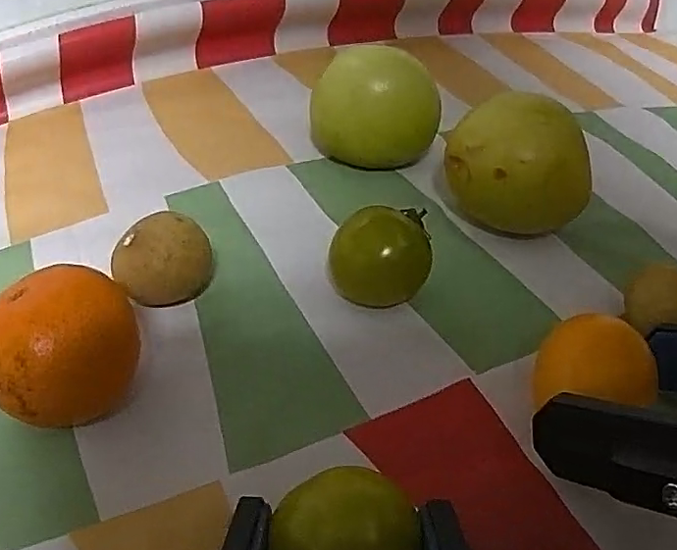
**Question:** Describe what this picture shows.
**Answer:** Several round green, orange and brown fruits are spread out on a colourful striped surface, with dark gripper parts at the edge of the view and a green fruit between the jaws at the bottom.

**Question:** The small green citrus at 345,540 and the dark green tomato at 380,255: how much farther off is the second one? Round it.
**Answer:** 6 cm

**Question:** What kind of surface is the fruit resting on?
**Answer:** It is resting on a cloth-like covering with stripes and blocks of green, white, red and tan.

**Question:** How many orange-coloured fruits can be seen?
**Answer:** Two

